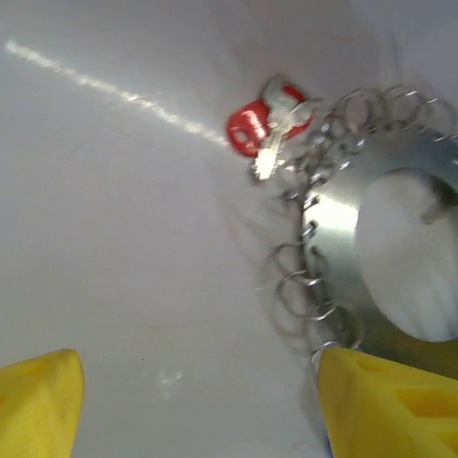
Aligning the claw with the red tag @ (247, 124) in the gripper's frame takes 0.8 in right and 1.7 in up.
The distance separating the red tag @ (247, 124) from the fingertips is 4.2 in.
